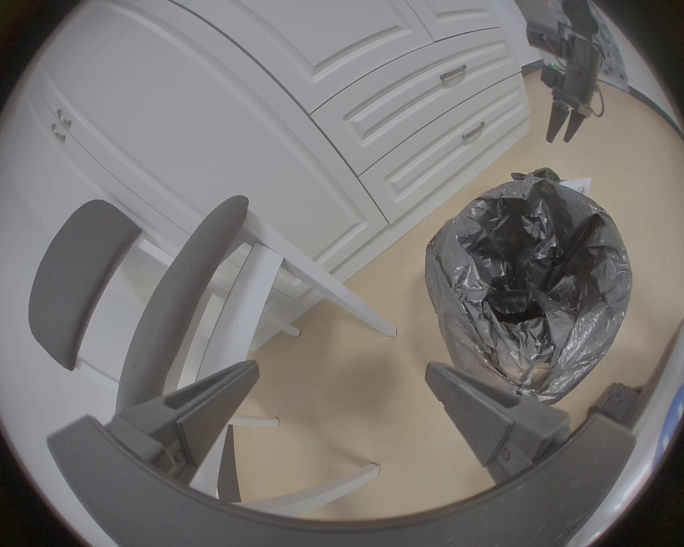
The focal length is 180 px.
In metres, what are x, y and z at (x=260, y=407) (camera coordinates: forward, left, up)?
(0.575, 0.309, -0.513)

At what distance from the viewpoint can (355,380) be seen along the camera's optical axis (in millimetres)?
438

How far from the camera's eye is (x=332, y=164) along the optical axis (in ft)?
1.28

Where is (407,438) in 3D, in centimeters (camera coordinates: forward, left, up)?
(28.6, -13.6, -33.9)

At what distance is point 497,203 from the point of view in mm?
190

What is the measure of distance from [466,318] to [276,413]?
667 mm

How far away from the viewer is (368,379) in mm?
420

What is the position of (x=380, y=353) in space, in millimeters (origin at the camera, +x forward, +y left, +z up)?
(441, -99, -202)

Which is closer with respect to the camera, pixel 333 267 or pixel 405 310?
pixel 405 310

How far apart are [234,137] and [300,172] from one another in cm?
16.4

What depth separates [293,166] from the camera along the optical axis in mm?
372

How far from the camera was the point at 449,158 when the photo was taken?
0.44 m

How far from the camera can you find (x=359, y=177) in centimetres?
42.8

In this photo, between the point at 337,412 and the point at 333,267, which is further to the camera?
the point at 333,267

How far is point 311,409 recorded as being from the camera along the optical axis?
46.2cm

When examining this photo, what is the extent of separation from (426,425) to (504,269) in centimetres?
32.5

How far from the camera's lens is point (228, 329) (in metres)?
0.15

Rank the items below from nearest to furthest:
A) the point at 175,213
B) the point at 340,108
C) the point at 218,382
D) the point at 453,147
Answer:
the point at 218,382, the point at 340,108, the point at 175,213, the point at 453,147

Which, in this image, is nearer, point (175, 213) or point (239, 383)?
point (239, 383)

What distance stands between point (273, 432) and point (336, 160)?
0.84 metres

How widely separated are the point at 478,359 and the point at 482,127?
66.8 centimetres

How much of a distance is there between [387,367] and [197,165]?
2.091 ft

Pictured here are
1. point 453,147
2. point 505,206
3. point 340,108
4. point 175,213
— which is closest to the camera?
point 505,206
